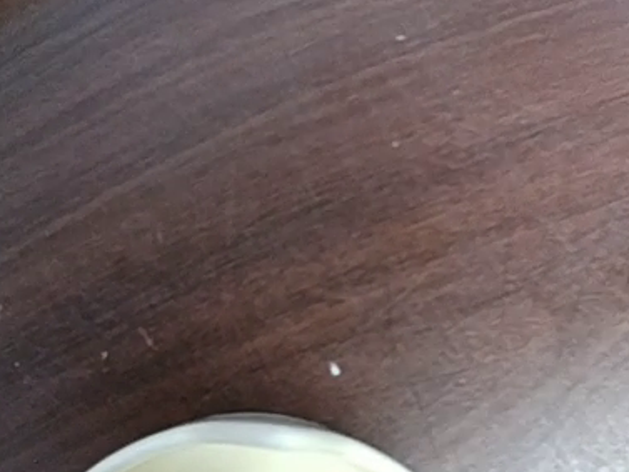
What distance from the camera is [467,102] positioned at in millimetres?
194

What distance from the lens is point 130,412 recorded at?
15.9cm

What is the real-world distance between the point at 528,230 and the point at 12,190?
6.96 inches

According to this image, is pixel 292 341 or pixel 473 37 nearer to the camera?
pixel 292 341

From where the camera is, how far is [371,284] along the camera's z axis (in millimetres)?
174

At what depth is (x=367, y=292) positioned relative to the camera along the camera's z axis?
174mm

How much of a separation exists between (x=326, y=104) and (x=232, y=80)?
0.109ft

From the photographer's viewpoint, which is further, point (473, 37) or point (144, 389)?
point (473, 37)

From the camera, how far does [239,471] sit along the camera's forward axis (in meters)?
0.148

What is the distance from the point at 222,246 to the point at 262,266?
14 mm

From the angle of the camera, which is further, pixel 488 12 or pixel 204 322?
pixel 488 12

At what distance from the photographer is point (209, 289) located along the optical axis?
0.558 ft

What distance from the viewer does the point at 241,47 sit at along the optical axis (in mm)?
192

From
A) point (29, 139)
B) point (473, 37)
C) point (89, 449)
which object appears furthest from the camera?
point (473, 37)

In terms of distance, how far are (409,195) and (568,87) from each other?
84 mm

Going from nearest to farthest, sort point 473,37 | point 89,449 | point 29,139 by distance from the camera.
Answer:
point 89,449, point 29,139, point 473,37

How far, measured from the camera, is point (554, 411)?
0.553 ft

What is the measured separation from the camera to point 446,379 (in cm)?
16.9

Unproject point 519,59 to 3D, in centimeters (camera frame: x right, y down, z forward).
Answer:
(7.8, -7.0, 20.1)

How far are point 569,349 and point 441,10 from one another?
0.135 m

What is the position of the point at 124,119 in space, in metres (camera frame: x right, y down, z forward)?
(-0.065, -0.040, 0.182)

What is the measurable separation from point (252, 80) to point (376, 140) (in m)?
0.047

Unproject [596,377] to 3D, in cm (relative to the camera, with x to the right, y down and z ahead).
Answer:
(9.7, 4.8, 17.3)
